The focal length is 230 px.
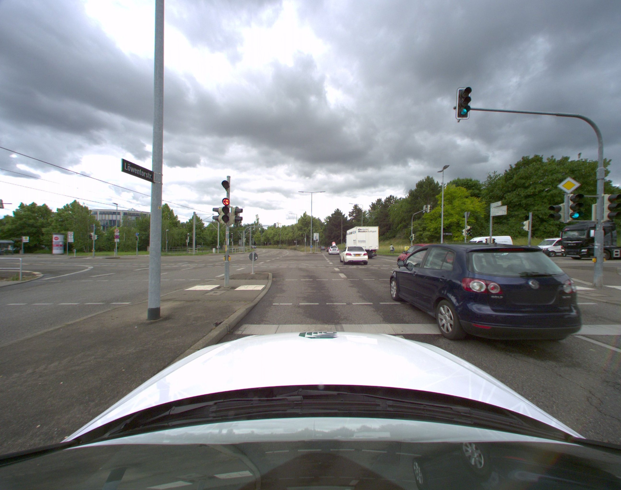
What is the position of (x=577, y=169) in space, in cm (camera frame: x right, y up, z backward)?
(4582, 1271, -4058)

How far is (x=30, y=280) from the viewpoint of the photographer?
10.6 meters

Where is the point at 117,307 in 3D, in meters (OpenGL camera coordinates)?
(-4.51, -1.45, -5.31)

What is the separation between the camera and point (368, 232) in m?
26.0

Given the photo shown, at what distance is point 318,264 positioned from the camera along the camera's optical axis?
18.6m

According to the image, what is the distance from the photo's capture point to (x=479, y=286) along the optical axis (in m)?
3.10

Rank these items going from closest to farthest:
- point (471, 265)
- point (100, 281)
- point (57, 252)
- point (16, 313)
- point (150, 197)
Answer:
point (471, 265)
point (150, 197)
point (16, 313)
point (100, 281)
point (57, 252)

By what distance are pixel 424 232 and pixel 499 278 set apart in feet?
163

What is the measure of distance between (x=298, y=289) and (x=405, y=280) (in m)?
3.69

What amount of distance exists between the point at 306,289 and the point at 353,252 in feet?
32.4

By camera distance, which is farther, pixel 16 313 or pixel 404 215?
pixel 404 215

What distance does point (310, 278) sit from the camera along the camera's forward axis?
407 inches

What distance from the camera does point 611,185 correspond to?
151 feet

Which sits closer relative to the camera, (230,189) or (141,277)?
(230,189)

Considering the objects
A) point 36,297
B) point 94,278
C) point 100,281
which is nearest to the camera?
point 36,297

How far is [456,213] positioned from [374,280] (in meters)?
43.9

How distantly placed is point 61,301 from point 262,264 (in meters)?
12.4

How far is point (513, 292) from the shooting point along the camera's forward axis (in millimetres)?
2937

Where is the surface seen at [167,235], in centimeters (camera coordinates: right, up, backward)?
(-3287, 178, -5178)

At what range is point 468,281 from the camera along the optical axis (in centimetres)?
330

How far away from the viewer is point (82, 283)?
9613mm

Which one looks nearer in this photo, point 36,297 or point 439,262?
point 439,262

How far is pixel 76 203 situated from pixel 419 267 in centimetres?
6347
